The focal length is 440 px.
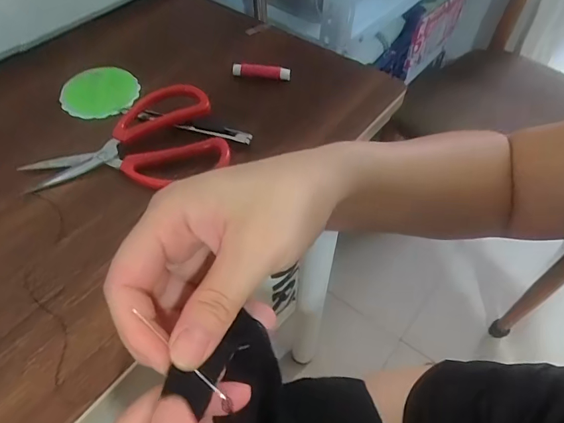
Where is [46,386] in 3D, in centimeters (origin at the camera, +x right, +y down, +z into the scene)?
(-13.6, 10.1, 25.3)

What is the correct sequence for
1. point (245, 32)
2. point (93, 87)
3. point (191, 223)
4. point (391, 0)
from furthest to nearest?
point (391, 0) → point (245, 32) → point (93, 87) → point (191, 223)

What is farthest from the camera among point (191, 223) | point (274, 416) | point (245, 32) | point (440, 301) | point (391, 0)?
point (440, 301)

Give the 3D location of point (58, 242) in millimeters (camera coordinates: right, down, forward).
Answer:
(-163, 23, 319)

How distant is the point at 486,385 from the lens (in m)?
0.44

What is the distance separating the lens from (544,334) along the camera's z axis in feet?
3.06

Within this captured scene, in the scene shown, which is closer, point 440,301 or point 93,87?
point 93,87

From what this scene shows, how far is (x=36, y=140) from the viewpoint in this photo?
1.638 ft

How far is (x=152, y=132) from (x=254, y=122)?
11.0 cm

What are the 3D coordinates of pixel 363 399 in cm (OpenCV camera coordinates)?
(7.4, 17.0, 39.5)

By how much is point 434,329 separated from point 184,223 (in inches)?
37.92

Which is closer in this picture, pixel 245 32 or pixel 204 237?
pixel 204 237

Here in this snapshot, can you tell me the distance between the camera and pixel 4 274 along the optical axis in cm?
30.2

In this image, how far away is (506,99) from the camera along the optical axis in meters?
1.06

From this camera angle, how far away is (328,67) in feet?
1.45

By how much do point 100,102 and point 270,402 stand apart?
308 mm

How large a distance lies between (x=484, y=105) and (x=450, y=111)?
0.285ft

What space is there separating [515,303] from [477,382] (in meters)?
0.62

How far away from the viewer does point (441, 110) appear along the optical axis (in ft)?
3.40

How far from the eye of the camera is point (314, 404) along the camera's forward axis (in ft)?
1.24

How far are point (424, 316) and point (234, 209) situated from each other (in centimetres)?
93.3

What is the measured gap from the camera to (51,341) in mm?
272

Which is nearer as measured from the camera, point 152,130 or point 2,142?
point 152,130
